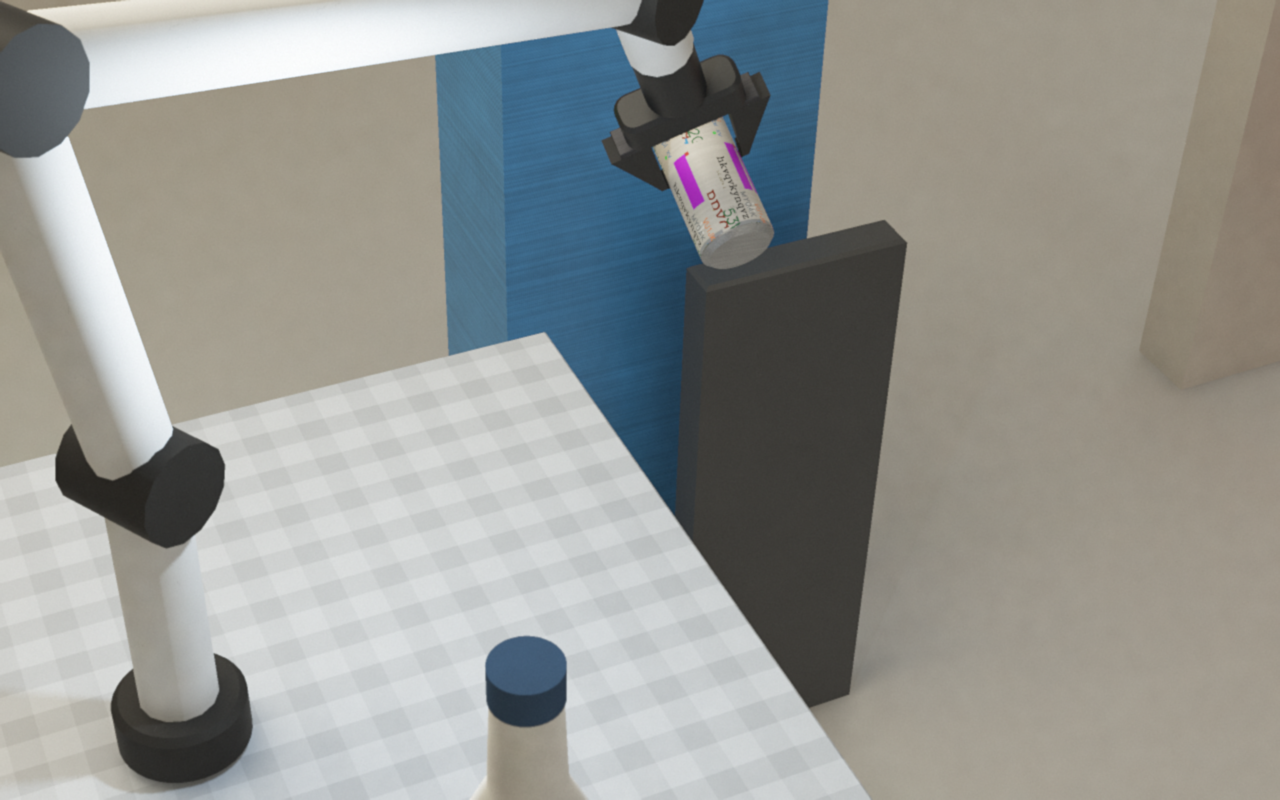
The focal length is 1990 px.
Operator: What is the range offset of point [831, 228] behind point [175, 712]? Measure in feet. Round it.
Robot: 7 feet.
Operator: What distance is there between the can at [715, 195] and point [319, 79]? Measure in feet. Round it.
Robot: 8 feet.
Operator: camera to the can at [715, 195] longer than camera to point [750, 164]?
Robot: Nope.
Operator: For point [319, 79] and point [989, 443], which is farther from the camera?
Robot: Point [319, 79].
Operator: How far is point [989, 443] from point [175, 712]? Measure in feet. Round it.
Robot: 6 feet.
